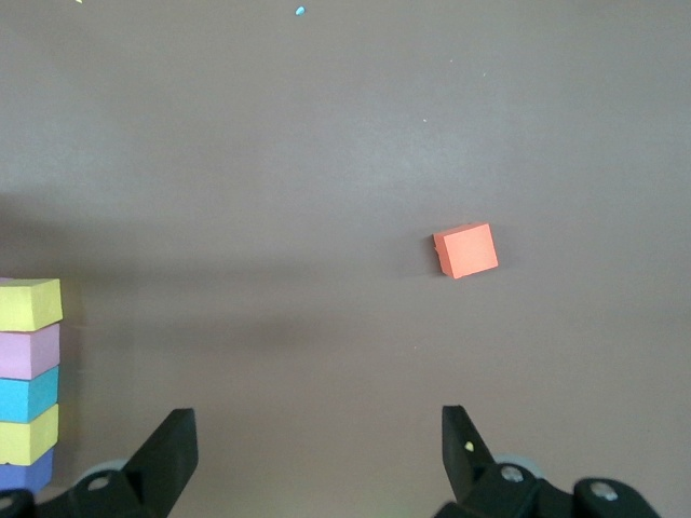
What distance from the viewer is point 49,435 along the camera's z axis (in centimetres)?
60.7

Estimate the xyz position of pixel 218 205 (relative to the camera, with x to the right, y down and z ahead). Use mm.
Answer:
(-182, -77, 586)

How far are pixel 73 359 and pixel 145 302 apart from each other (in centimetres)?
14.1

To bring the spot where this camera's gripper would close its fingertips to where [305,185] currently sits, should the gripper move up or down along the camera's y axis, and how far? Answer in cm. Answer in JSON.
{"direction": "up", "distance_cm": 16.6}

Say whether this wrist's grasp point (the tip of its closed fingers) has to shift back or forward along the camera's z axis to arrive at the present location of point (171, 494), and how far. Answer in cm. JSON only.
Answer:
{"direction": "back", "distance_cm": 3.8}

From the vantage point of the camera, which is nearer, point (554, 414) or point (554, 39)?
point (554, 39)

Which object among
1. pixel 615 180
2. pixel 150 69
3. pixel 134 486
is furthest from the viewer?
pixel 615 180

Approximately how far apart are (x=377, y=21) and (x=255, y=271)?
0.382m

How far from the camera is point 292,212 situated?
23.24 inches

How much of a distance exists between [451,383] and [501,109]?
0.404m

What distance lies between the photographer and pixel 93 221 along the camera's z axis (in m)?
0.585

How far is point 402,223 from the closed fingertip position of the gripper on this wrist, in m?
0.455

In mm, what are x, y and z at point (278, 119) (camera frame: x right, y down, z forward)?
(-96, -194, 572)

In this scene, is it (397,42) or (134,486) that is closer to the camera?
(134,486)

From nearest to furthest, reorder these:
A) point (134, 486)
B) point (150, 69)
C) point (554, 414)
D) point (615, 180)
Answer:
1. point (134, 486)
2. point (150, 69)
3. point (615, 180)
4. point (554, 414)

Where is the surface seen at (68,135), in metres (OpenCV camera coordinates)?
(-0.384, -0.172, 0.568)

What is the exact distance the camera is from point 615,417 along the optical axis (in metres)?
0.646

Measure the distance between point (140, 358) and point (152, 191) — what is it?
0.809 ft

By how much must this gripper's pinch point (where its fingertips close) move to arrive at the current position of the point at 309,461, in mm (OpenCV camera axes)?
(-49, 251, 479)

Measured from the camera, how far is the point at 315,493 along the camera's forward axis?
651mm

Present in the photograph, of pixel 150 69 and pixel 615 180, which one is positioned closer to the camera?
pixel 150 69

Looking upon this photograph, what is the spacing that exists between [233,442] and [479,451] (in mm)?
605

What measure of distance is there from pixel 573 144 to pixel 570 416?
16.20 inches

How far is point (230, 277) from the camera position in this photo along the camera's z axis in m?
0.601

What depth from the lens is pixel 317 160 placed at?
22.88 inches

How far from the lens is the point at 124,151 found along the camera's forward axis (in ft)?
1.880

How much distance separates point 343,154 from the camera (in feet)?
1.907
